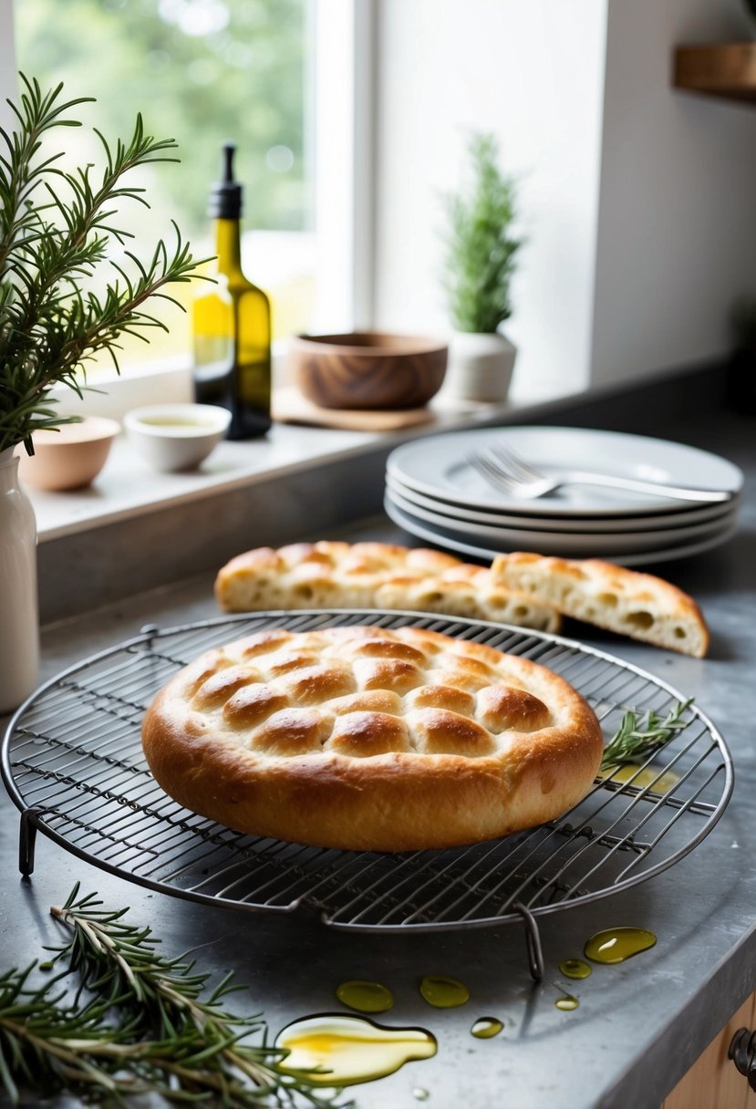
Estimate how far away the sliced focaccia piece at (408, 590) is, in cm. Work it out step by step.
Edges: (214, 592), (553, 611)
Real span ≈ 35.2 cm
Apparent span = √((553 - 214)² + (611 - 592)²) = 340 px
Focal length ≈ 1230 px
Distance from the camera = focal length × real span / apparent span = 1230 × 35.2 / 340 = 127.3 cm
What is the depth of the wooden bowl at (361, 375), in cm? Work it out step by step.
Edges: (292, 368), (446, 368)
Real span ≈ 21.6 cm
Apparent span = 446 - 292 = 154 px
Distance from the camera = focal length × real span / apparent span = 1230 × 21.6 / 154 = 172.5 cm
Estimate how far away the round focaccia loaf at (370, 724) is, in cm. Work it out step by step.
Edges: (141, 738), (602, 738)
Real span ≈ 29.0 cm
Apparent span = 602 - 141 = 461 px
Distance from the camera = focal length × real span / apparent span = 1230 × 29.0 / 461 = 77.4 cm
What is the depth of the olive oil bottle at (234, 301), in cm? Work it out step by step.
Edges: (230, 144), (230, 439)
Real span ≈ 38.0 cm
Apparent span = 439 - 144 = 295 px
Distance from the camera = focal length × real span / apparent span = 1230 × 38.0 / 295 = 158.4 cm
